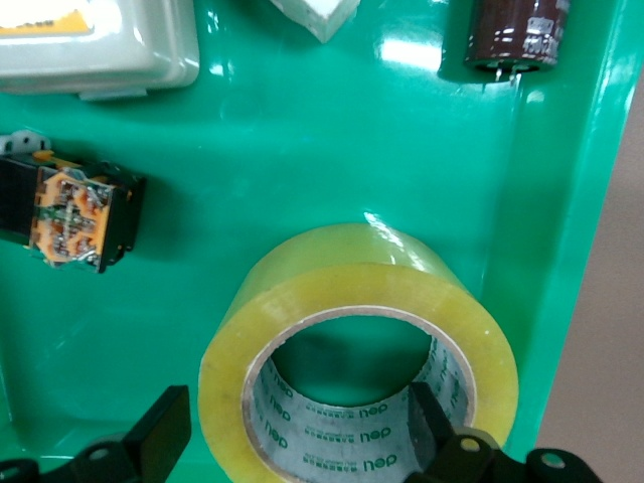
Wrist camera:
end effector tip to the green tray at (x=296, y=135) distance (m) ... 0.105
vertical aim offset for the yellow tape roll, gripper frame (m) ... down: 0.005
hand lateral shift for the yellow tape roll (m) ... left: 0.011
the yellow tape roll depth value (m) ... 0.143
